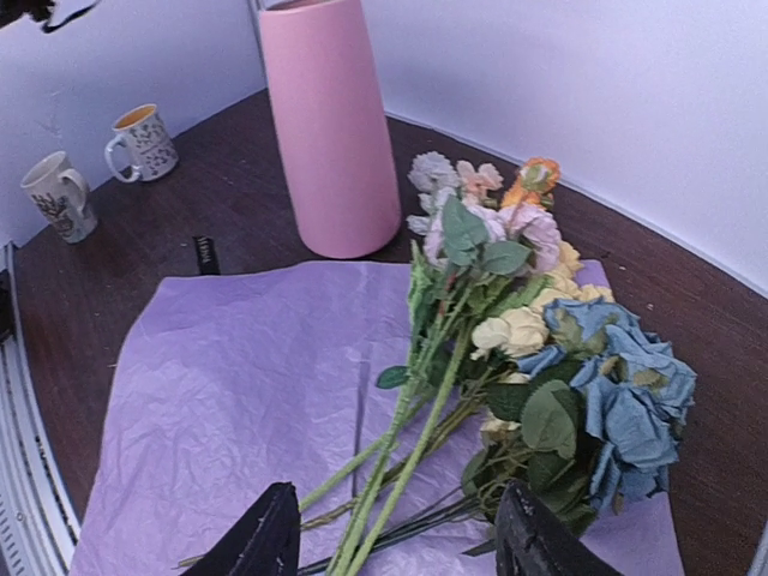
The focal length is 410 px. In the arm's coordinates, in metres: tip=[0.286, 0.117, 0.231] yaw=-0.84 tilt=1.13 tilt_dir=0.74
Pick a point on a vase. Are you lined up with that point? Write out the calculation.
Vase: pixel (334, 144)
Where the gripper would land if lowered vertically: (407, 553)
Offset right in the image ≈ -0.053 m
Offset up in the image ≈ 0.302 m
Image right, in the arm's axes = (cos(yaw), sin(yaw)) = (cos(-0.84), sin(-0.84)) = (0.667, -0.745)
Image up, in the arm's axes = (-sin(yaw), cos(yaw)) = (0.745, 0.667)
Move = offset right × image right + offset up × image up = -0.053 × (0.667, -0.745) + 0.302 × (0.745, 0.667) = (0.190, 0.241) m
Target = tip + move = (0.286, 0.117) + (0.190, 0.241) = (0.476, 0.358) m
Distance to move = √(0.190² + 0.241²) = 0.307 m
Lined up (within 0.02 m)? 0.307 ≥ 0.02, so no
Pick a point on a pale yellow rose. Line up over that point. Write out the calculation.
Pale yellow rose: pixel (529, 333)
Where the gripper would land if lowered vertically: (407, 553)
Offset right in the image ≈ 0.098 m
Offset up in the image ≈ 0.146 m
Image right, in the arm's axes = (cos(yaw), sin(yaw)) = (cos(-0.84), sin(-0.84)) = (0.667, -0.745)
Image up, in the arm's axes = (-sin(yaw), cos(yaw)) = (0.745, 0.667)
Move = offset right × image right + offset up × image up = 0.098 × (0.667, -0.745) + 0.146 × (0.745, 0.667) = (0.174, 0.024) m
Target = tip + move = (0.286, 0.117) + (0.174, 0.024) = (0.460, 0.141) m
Distance to move = √(0.174² + 0.024²) = 0.176 m
Lined up already (within 0.02 m)? 0.176 ≥ 0.02, so no
